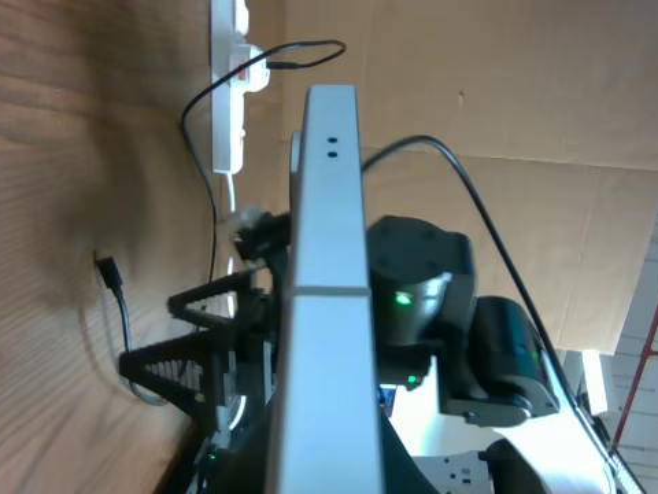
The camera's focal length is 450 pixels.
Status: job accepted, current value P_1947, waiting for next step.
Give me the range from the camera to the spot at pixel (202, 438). Approximately 569 millimetres.
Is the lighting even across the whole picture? No, there are soft shadows on the left and a very bright, washed-out patch at the lower right.
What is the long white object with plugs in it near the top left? A power strip
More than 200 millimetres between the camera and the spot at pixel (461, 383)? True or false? True.
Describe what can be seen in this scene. A pale silver bar runs up the middle of the view, with black robot parts, including toothed gripper fingers, around it. On the left is a brown wood-grain surface with black cables, and large sheets of cardboard stand in the background. The image appears to be turned on its side.
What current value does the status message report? P_1947
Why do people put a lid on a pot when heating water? A lid keeps heat in, so the water boils sooner.
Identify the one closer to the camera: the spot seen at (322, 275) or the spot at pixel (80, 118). The spot seen at (322, 275).
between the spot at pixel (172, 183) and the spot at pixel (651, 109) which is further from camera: The spot at pixel (651, 109).
